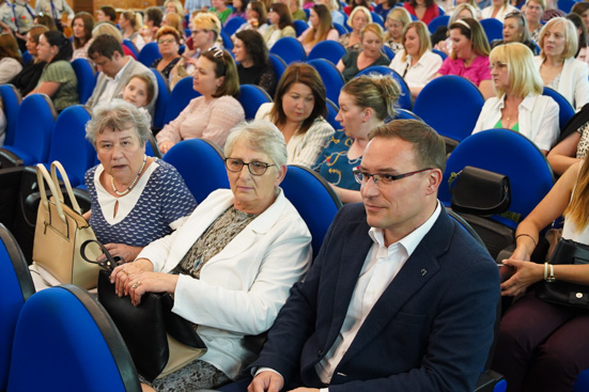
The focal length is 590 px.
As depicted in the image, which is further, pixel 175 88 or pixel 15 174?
pixel 175 88

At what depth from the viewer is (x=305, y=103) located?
3.11m

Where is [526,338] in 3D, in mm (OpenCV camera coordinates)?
(765, 469, 1970)

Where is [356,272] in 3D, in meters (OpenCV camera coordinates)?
(0.17, 0.21, 1.64)

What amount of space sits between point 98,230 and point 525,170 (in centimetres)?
181

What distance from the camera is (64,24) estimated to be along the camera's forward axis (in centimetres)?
1118

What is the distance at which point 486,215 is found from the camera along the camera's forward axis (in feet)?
7.91

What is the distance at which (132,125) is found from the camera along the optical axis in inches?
98.4

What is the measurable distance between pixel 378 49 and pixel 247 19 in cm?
420

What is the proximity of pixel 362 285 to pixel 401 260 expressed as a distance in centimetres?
13

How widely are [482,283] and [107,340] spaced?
883mm

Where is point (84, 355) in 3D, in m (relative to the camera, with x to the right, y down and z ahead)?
(-0.41, 0.31, 1.14)

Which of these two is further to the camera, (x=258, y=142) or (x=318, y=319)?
(x=258, y=142)

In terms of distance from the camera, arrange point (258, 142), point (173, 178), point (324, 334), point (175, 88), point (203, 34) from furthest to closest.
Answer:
point (203, 34) → point (175, 88) → point (173, 178) → point (258, 142) → point (324, 334)

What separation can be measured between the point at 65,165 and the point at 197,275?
1895 mm

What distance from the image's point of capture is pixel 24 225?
11.3 feet

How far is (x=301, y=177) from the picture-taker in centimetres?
215

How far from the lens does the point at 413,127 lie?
5.27 ft

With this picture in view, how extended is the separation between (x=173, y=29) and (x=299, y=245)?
4.32m

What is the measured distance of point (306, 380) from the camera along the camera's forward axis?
5.41 ft

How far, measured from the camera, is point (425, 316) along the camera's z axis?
149 centimetres

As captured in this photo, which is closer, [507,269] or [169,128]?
[507,269]

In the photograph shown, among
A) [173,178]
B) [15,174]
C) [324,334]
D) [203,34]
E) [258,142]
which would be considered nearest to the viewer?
[324,334]
